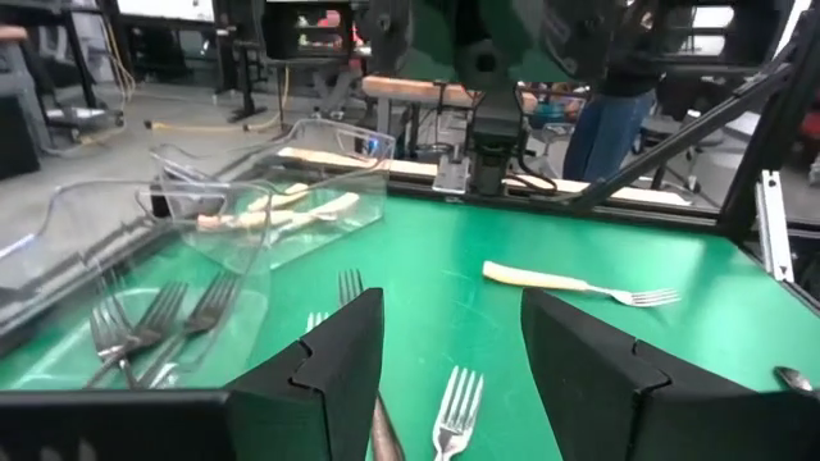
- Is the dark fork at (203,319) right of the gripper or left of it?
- Left
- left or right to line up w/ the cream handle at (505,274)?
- Right
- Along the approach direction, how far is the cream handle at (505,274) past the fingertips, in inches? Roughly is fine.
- 12 inches
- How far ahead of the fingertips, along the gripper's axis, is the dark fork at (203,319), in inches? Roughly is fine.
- 8 inches
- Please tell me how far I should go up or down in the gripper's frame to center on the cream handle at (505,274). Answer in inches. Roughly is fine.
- Down by 5 inches
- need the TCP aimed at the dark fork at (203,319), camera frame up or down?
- Down
